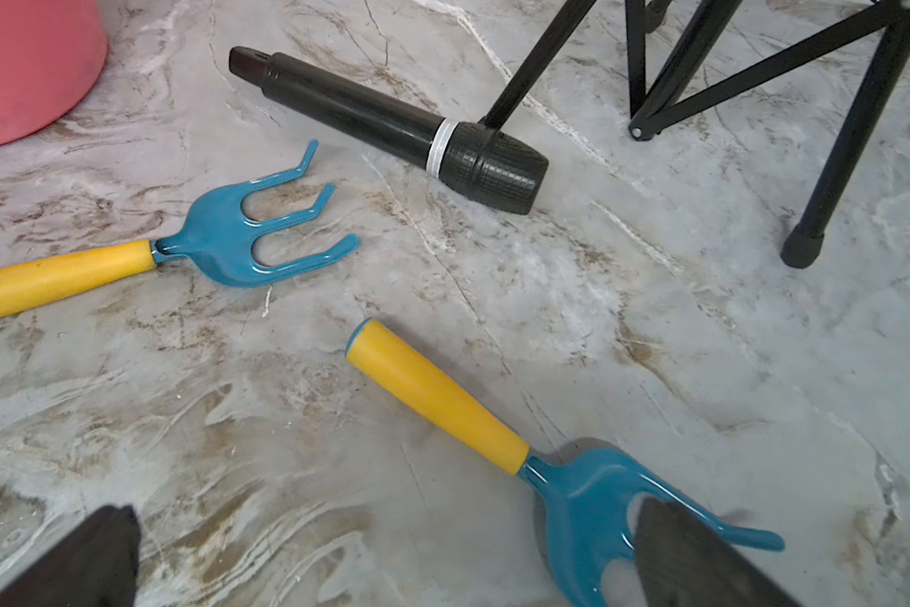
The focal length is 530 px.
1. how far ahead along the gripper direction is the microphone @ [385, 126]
27.5 centimeters.
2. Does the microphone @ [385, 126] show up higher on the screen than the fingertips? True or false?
True.
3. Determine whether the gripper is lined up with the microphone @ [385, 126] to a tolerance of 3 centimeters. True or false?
True.
